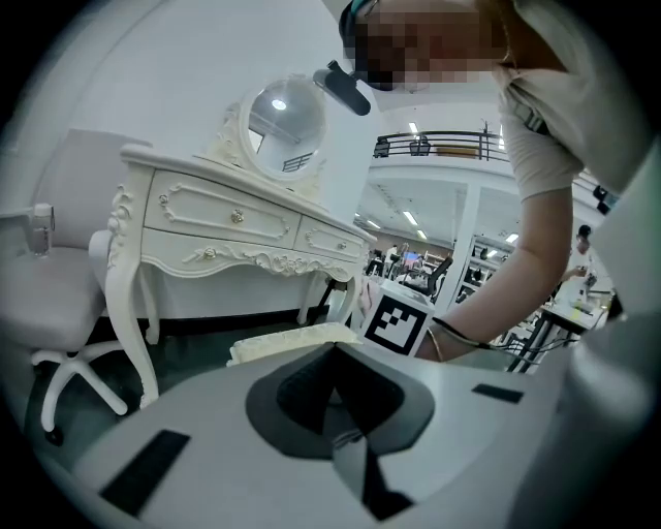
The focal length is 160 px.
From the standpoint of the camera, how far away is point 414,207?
426.8 centimetres

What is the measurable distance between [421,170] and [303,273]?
3284 mm

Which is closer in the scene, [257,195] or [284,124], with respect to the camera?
[257,195]

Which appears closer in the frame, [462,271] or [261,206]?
[261,206]

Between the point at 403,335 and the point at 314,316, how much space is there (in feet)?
3.52

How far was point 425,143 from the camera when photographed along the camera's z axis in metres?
2.58

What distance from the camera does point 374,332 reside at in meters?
0.15

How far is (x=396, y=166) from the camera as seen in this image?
2.86 metres

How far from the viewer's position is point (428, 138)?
2550 mm

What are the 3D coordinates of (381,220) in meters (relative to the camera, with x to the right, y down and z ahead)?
(1.970, -1.658, 5.630)

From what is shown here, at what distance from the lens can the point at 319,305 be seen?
1106 millimetres

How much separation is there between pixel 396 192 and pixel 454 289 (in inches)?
118.17

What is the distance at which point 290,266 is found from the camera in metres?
0.50

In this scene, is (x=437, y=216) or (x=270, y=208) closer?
(x=270, y=208)

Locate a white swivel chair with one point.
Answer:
(62,301)

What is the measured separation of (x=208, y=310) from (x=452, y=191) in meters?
4.05

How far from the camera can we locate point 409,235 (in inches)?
226.49

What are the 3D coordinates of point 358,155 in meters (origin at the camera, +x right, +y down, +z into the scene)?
(0.239, -0.891, 1.113)

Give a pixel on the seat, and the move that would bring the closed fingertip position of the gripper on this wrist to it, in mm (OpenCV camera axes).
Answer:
[294, 340], offset (-90, 126, 230)
